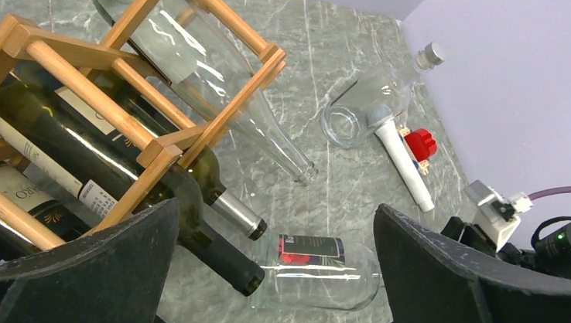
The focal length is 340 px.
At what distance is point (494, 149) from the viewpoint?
2.631 ft

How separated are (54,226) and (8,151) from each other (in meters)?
0.073

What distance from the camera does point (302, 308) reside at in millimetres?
477

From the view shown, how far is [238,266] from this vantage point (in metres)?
0.294

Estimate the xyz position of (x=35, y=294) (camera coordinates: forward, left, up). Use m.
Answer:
(0.065, 0.050, -0.026)

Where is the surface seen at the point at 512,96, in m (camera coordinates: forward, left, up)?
(0.760, -0.524, 0.149)

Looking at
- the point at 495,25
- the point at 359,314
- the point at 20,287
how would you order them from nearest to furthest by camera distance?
the point at 20,287 < the point at 359,314 < the point at 495,25

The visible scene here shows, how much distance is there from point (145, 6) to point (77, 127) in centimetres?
12.9

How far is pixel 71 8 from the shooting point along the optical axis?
1.610 feet

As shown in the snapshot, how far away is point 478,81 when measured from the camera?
822 millimetres

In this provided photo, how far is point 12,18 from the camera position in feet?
0.667

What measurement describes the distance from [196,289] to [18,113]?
280 mm

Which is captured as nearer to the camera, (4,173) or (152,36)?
(4,173)

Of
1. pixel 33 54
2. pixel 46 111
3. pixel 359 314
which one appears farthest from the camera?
pixel 359 314

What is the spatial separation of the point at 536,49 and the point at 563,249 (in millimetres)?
541

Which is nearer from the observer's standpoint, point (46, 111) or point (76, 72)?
point (76, 72)

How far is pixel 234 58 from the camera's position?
360 mm

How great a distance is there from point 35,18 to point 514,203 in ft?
2.163

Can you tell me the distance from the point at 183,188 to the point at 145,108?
10.3cm

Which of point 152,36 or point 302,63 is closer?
point 152,36

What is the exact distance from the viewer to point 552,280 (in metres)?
0.069

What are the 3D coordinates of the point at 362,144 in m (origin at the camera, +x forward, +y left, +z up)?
(0.682, -0.158, 0.034)

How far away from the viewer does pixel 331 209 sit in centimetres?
57.8
